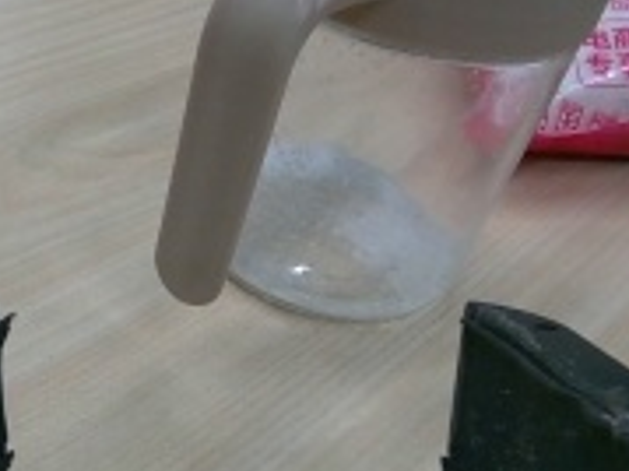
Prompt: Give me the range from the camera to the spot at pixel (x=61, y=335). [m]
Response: 0.173 metres

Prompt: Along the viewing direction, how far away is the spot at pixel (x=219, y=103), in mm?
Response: 138 millimetres

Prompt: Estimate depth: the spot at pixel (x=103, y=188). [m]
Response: 0.220 metres

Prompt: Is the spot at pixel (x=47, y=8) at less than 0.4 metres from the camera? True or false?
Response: true

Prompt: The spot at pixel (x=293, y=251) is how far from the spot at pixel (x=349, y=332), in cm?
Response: 2.8 centimetres

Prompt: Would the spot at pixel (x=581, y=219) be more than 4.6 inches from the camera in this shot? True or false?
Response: true

